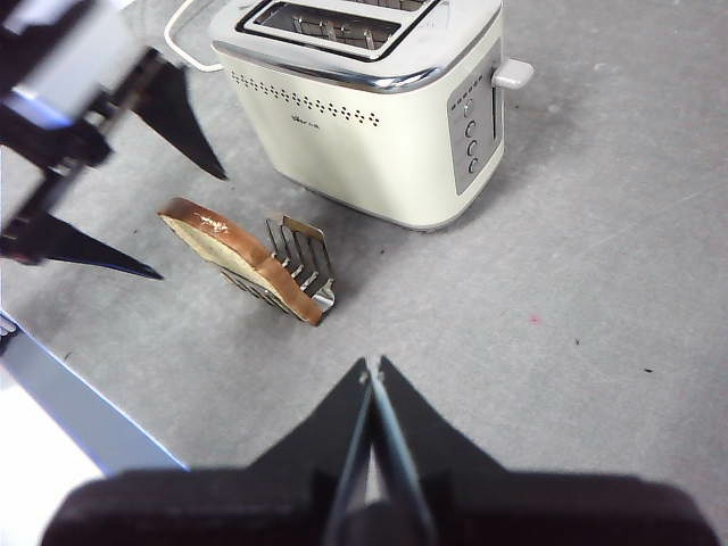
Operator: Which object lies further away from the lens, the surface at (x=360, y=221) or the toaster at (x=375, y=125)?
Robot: the surface at (x=360, y=221)
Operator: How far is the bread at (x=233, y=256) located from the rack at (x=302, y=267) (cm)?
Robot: 15.8 cm
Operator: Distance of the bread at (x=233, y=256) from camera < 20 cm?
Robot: no
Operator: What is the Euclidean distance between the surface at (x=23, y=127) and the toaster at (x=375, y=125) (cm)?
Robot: 22.5 cm
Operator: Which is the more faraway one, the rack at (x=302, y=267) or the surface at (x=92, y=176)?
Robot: the surface at (x=92, y=176)
